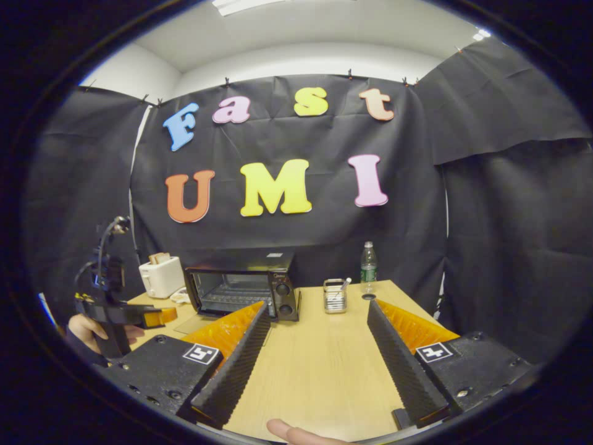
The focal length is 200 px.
* **lens-to-pixel [360, 222] distance:** 93.9 centimetres
* **est. distance the oven @ [241, 287] to pixel [236, 235]:** 32.8 centimetres
* **estimated depth of pixel [236, 235]:** 96.1 centimetres
* **range pixel [378, 183] to pixel [229, 173]:** 77.6 centimetres
* **range to the oven @ [241, 287]:** 72.6 centimetres
* **depth at pixel [319, 240]:** 94.8 centimetres
